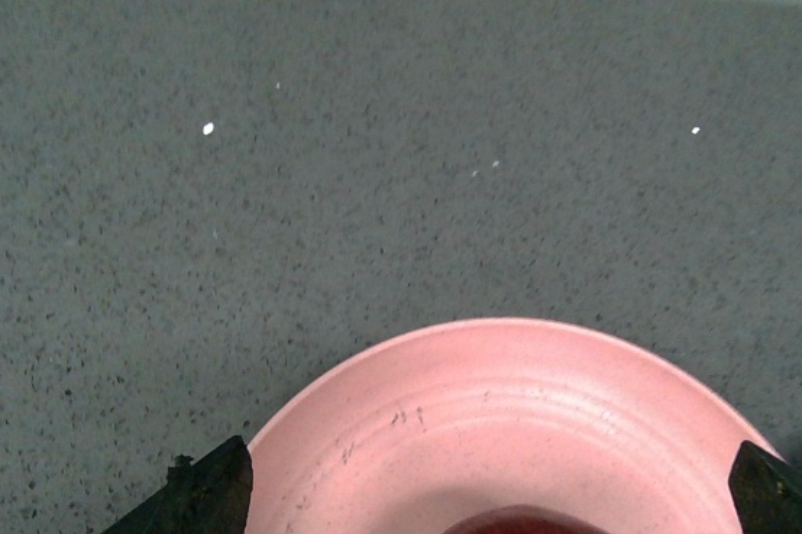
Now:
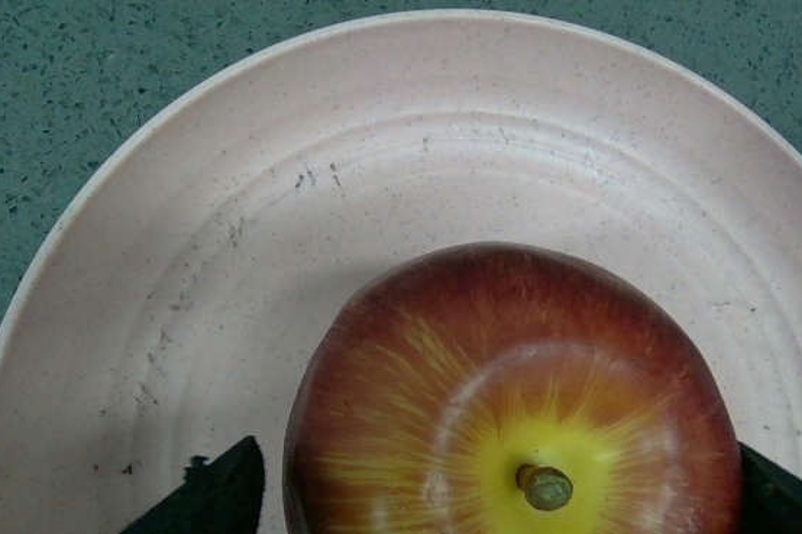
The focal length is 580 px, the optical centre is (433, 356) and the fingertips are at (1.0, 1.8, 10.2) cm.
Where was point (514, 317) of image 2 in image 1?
out of view
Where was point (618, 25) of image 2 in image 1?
[629, 311]
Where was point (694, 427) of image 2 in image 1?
out of view
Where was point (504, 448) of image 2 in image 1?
out of view
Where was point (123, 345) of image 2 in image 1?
[261, 533]
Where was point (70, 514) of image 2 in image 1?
out of view
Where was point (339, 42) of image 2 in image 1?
[436, 335]
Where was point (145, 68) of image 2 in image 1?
[294, 326]
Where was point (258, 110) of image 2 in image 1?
[375, 373]
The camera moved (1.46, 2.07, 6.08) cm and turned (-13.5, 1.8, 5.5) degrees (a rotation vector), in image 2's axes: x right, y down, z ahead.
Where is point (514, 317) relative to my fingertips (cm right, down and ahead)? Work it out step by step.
Same point in image 1: out of view, so can't triangulate
Depth by eye ≈ 8.3 cm
Right of the camera = (x − centre x) × depth / focal length = (514 − 433) × 8.3 / 580 = 1.2 cm
Down from the camera = (y − centre y) × depth / focal length = (317 − 356) × 8.3 / 580 = -0.6 cm
From the fingertips = (right, down, depth) − fingertips = (1.2, -0.6, 8.3) − (1.0, 1.8, 10.2) = (0.2, -2.4, -1.9) cm
Would the fingertips close on that exact spot? no
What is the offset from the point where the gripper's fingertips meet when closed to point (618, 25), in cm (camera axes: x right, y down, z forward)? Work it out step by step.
Same point in image 1: (629, 311)
Lens distortion: small
With the camera's turn undone = (629, 311) rotated by (13.5, -1.8, -5.5) degrees = (606, 151)
Shift in y = 151 − 25 = 126 px
Pixels from centre = 151 − 356 = -205 px
Depth = (focal length × move down − pixels from centre × move ahead) / shift = (580 × 2.07 − (-205) × 6.08) / 126 = (1200.6 − (-1246.4)) / 126 = 2447 / 126 = 19.4 cm
Right of the camera ≈ 6.3 cm
Down from the camera ≈ -11.2 cm
From the fingertips = (right, down, depth) − fingertips = (6.3, -11.2, 19.4) − (1.0, 1.8, 10.2) = (5.3, -13.0, 9.2) cm
Would the fingertips close on that exact spot? no
